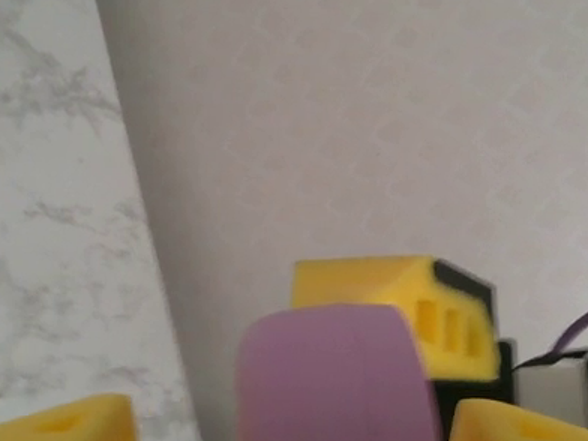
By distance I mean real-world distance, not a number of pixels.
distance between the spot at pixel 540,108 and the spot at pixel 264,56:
329 millimeters
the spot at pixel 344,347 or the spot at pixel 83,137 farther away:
The spot at pixel 83,137
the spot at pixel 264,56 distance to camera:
737 millimeters
